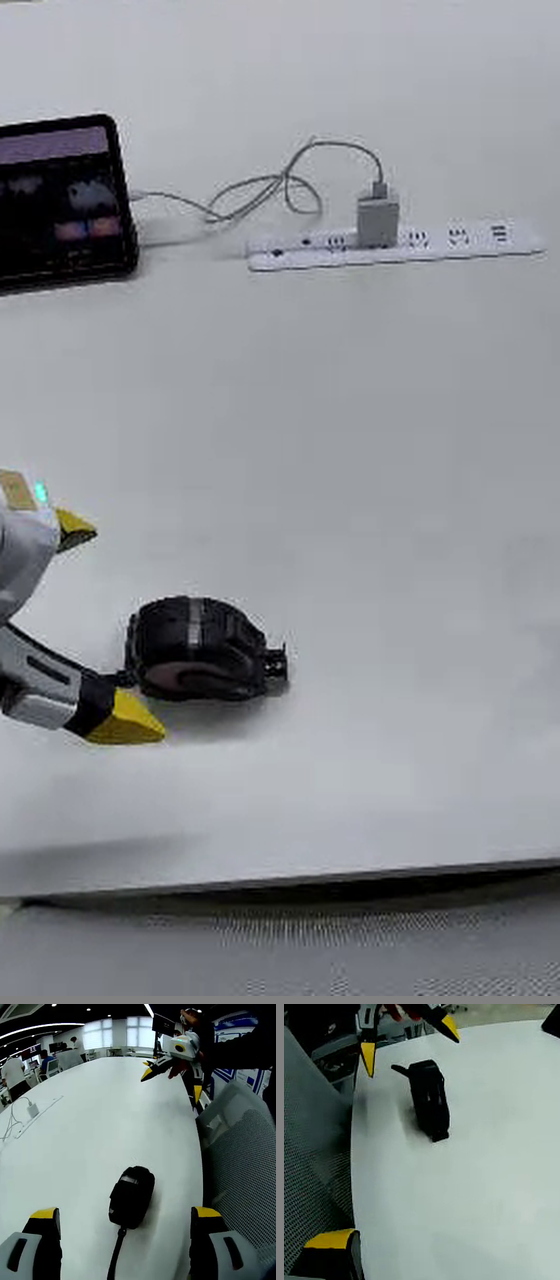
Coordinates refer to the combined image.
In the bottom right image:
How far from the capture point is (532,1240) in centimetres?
19.3

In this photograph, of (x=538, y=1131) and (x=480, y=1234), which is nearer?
(x=480, y=1234)

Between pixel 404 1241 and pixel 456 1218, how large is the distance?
60 mm

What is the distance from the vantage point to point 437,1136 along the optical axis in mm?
316

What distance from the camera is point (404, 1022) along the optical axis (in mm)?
1022

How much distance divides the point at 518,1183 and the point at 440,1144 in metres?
0.117

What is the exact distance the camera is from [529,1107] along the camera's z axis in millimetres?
331

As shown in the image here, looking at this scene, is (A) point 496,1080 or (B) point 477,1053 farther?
(B) point 477,1053

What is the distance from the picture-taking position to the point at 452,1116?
350 millimetres

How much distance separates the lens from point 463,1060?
48.1cm

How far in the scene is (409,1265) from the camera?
0.206m

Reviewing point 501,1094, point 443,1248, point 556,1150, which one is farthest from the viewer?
point 501,1094

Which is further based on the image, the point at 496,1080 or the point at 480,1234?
the point at 496,1080

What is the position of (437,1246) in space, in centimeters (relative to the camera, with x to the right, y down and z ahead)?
(1.0, 10.4, 21.5)

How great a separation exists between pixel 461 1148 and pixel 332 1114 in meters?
0.230

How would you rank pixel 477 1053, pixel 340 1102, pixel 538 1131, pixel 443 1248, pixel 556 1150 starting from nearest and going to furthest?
pixel 443 1248 → pixel 556 1150 → pixel 538 1131 → pixel 340 1102 → pixel 477 1053

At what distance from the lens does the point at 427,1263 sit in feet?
0.670

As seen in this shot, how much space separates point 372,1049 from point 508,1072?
0.884 ft

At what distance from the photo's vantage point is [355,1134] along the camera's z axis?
0.365 meters

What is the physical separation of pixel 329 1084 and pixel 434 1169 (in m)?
0.262

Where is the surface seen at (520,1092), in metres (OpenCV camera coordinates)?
(0.167, -0.086, 0.363)

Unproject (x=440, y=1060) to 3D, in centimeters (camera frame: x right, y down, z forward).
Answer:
(3.6, -18.3, 50.0)

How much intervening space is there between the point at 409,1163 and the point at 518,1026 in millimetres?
595
